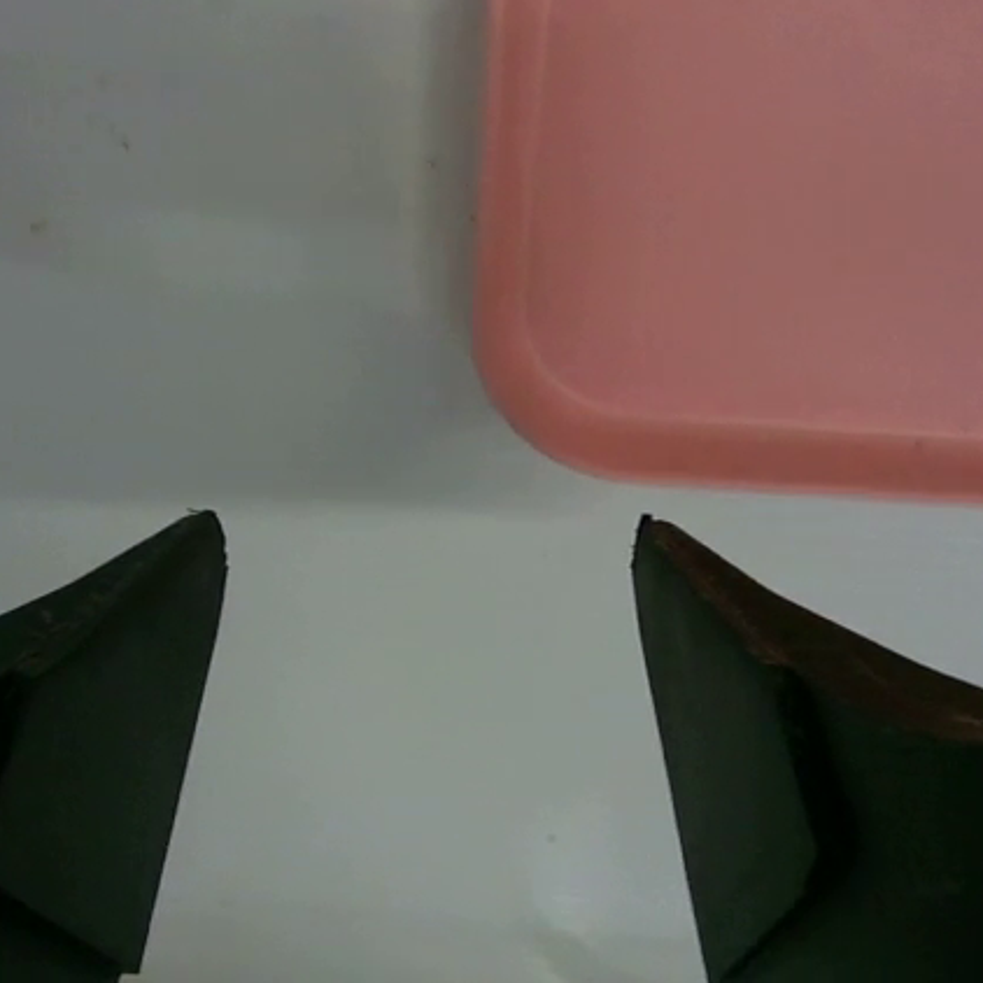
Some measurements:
Input: Depth to the pink tray seen at (844, 213), please. Measure in centimetres. Round it.
Output: Around 16 cm.
Input: lateral delta fingertips to the pink tray seen at (844, 213)
Measure in centimetres. Round it.
Output: Right: 8 cm.
